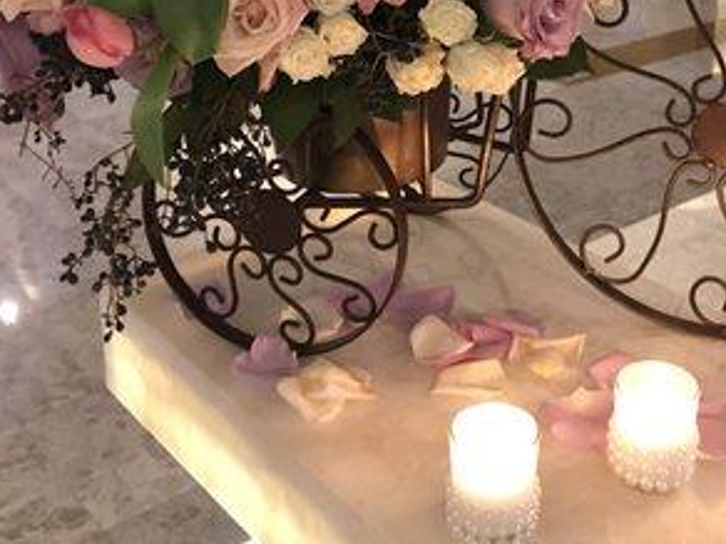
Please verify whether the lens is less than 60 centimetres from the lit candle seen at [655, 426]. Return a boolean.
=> False
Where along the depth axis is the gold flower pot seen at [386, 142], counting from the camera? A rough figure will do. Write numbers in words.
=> One hundred thirty-three centimetres
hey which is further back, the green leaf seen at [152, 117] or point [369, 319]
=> Point [369, 319]
